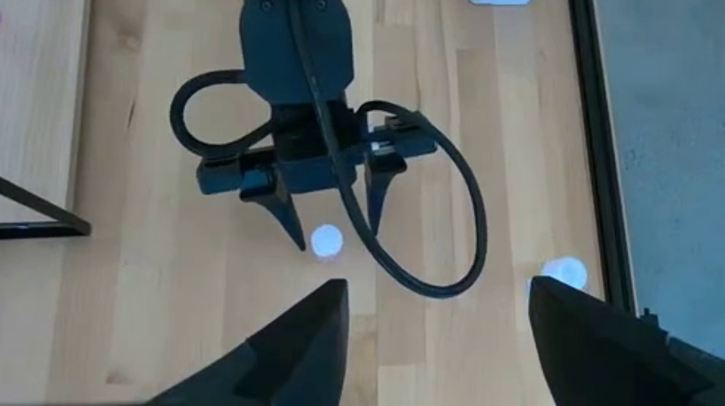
To drag the black frame rail seen at [66, 224] toward the centre of the photo, which way should it be pulled, left or right? Right.
Would a left-to-right scan of this photo reach the round white cap seen at [328, 236] before the black frame rail seen at [66, 224]? No.
